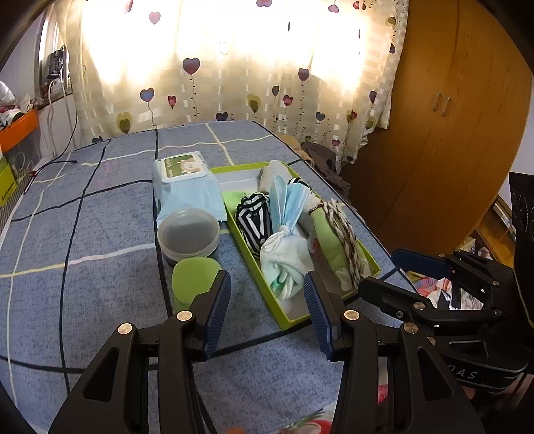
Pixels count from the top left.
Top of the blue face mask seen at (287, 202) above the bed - 73 mm
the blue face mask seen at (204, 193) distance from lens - 260 mm
